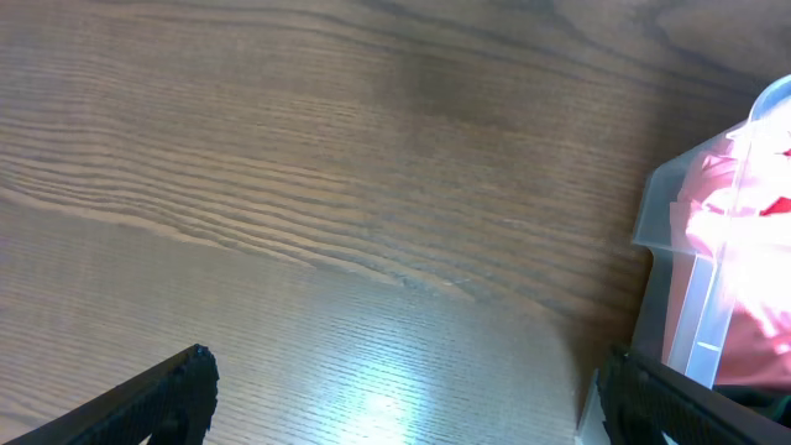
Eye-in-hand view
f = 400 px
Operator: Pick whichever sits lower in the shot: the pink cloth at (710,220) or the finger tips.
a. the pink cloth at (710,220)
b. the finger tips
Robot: b.
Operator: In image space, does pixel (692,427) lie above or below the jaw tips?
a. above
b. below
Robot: b.
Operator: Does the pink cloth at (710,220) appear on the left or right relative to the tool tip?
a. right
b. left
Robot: a.
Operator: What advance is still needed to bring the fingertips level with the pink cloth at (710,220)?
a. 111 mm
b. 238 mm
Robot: a.
